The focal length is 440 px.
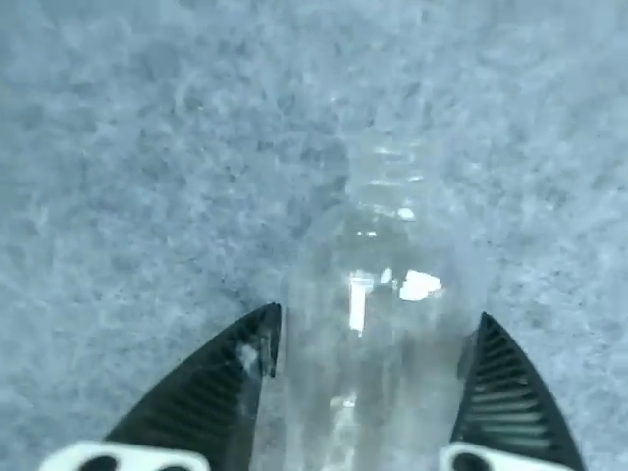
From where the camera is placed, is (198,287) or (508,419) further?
(198,287)

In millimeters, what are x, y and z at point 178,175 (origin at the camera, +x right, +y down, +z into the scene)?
(-36, -15, 108)

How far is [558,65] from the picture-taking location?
0.098 m

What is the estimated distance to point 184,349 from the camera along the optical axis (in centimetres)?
12.6

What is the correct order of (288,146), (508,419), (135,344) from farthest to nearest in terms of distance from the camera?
1. (135,344)
2. (288,146)
3. (508,419)

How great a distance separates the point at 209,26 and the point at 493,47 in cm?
6.2

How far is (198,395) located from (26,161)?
71mm

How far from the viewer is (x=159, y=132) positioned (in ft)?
0.342

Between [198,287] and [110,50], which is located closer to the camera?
[110,50]

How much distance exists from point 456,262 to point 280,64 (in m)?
0.064

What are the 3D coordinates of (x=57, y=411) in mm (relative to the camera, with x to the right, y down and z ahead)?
(-82, 54, 136)

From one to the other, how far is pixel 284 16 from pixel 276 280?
6.3 cm

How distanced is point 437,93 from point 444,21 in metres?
0.015

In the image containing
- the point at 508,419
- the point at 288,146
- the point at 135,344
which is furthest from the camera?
the point at 135,344

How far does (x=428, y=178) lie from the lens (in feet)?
0.350

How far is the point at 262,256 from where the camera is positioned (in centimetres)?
11.5

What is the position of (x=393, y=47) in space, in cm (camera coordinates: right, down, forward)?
(1.5, -4.1, 9.7)

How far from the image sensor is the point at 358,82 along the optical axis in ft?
0.327

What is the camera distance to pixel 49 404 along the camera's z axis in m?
0.135

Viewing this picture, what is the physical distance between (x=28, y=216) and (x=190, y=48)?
0.197 ft

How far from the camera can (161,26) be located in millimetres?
96

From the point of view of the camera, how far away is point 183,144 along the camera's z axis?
4.14 inches
